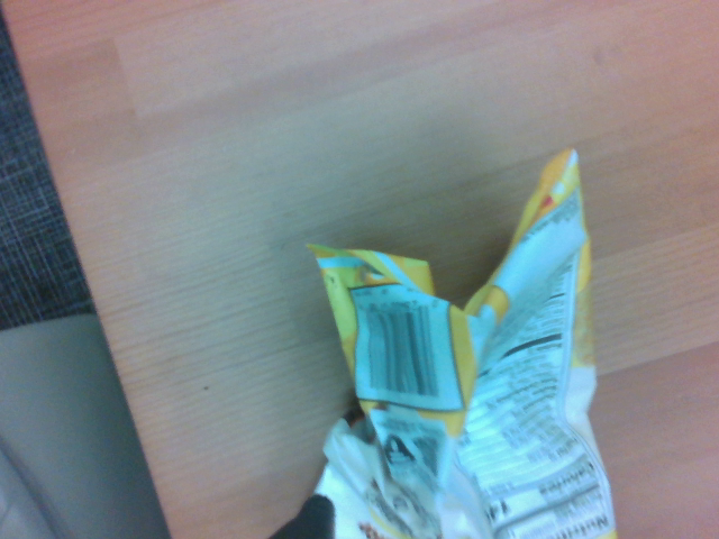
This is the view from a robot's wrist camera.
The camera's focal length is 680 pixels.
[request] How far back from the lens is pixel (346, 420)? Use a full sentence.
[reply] Measured from the camera, pixel (346, 420) is 23 cm away.
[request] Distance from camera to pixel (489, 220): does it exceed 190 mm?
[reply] Yes.
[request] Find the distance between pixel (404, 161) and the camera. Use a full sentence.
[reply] The depth of pixel (404, 161) is 24 cm.
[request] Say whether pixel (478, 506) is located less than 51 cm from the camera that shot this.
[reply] Yes.
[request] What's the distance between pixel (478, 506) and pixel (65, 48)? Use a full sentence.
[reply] Pixel (478, 506) and pixel (65, 48) are 21 cm apart.
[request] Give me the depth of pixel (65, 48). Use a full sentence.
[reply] Pixel (65, 48) appears at a camera distance of 24 cm.
